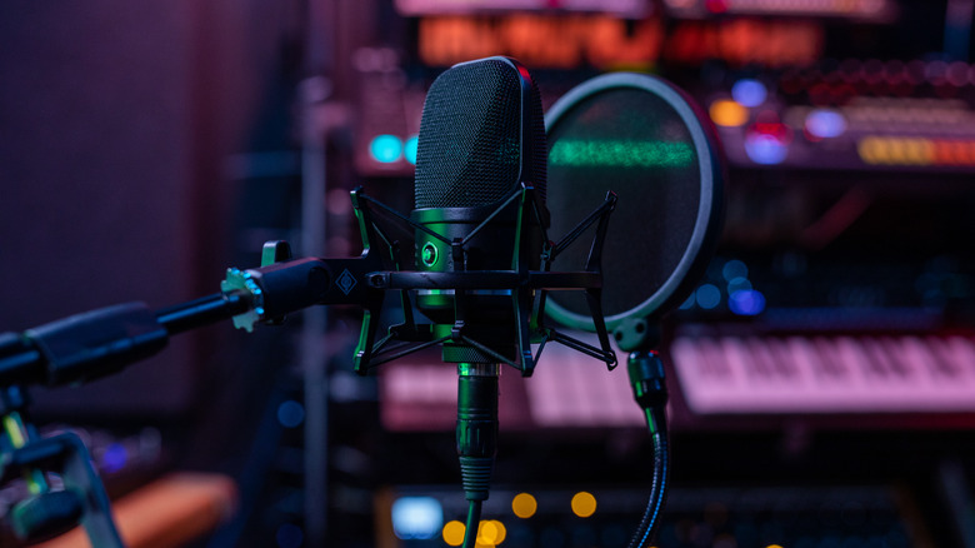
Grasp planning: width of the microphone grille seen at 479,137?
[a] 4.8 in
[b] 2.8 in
[b] 2.8 in
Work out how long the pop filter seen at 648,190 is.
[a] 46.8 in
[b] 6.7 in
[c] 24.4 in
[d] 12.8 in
[b] 6.7 in
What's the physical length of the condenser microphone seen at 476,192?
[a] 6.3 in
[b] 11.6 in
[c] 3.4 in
[a] 6.3 in
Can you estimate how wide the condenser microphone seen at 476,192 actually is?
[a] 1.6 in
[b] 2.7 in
[b] 2.7 in
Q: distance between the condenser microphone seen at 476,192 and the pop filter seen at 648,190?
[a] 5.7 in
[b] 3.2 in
[a] 5.7 in
